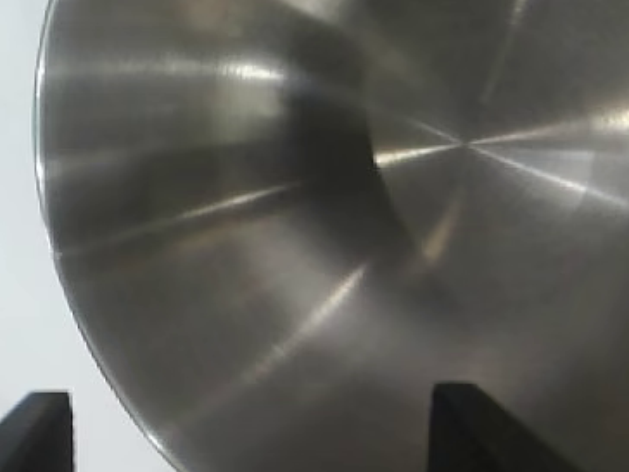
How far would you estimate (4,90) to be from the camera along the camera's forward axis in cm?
35.1

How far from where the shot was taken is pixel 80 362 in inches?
13.99

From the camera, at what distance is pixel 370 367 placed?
10.39 inches

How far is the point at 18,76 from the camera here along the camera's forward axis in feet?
1.14

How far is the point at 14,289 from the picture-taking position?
0.37 m

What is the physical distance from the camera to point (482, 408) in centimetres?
11.1

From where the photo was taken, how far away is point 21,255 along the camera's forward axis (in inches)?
14.26
